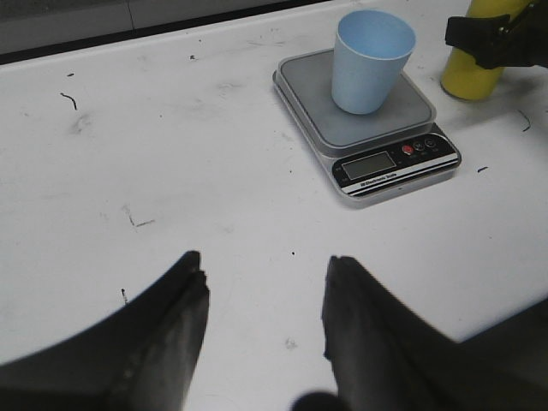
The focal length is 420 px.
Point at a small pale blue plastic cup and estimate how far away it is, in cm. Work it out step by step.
Position in the image: (375, 42)
Edge pixels: (335, 46), (397, 77)
Span in pixels = √((397 - 335)² + (77 - 46)²) = 69 px
Physical span ≈ 6.7 cm
Distance = focal length × physical span / span in pixels = 420 × 6.7 / 69 = 40.8 cm
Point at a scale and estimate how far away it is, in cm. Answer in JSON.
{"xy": [378, 156], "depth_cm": 43.9}
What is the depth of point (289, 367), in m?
0.334
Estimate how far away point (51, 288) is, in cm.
35.7
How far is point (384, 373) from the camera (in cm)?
8.0
